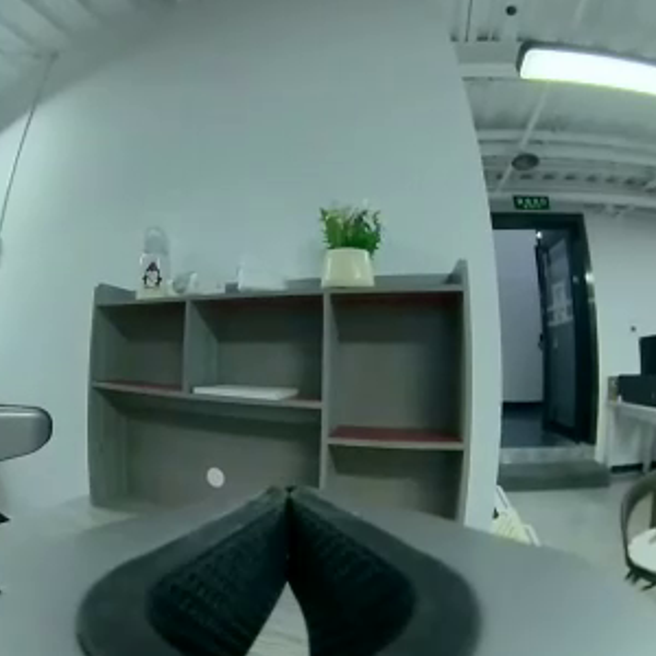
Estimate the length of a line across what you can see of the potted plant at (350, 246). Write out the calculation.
Actual size ~ 15.0 cm
Edge pixels: (350, 206), (350, 285)
Size in pixels = 285 - 206 = 79 px
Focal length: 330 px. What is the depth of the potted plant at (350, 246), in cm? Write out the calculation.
Depth = focal length * actual size / size in pixels = 330 * 15.0 / 79 = 62.7 cm
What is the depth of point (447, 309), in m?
0.645
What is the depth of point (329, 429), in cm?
58.6
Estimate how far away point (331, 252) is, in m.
0.615
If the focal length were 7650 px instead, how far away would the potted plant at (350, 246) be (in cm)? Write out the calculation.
Depth = focal length * actual size / size in pixels = 7650 * 15.0 / 79 = 1452.5 cm
